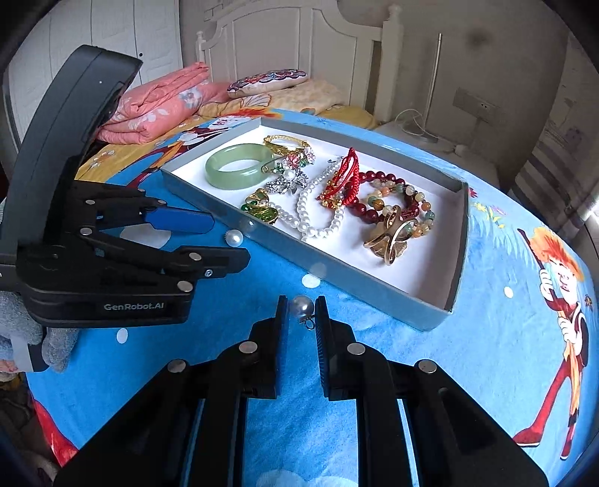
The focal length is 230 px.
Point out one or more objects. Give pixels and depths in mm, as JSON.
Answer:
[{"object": "blue bedspread", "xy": [486, 336], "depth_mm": 123}, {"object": "tray", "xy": [358, 289], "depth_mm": 140}, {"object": "pearl earring", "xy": [302, 305], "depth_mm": 119}]

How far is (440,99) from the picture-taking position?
685 mm

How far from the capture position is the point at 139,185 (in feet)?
0.82

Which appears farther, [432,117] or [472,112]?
[432,117]

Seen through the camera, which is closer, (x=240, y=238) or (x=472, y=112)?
(x=240, y=238)

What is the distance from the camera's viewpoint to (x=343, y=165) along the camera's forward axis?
215 millimetres

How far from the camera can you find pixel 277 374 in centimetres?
6.8

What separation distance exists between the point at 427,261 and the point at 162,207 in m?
0.21

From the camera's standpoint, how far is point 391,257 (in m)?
0.16

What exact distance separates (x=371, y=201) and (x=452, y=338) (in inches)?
5.17

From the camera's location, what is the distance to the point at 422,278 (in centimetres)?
15.6

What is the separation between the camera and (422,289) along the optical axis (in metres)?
0.15

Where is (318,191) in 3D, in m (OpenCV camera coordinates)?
(0.017, -0.056, 0.224)

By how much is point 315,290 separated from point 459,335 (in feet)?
0.37

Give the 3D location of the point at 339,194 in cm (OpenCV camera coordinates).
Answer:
(3.6, -5.0, 21.0)

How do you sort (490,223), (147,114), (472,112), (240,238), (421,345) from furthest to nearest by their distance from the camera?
(147,114) → (472,112) → (490,223) → (240,238) → (421,345)

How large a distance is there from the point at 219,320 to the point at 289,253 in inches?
2.62

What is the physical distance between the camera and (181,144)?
32.5cm
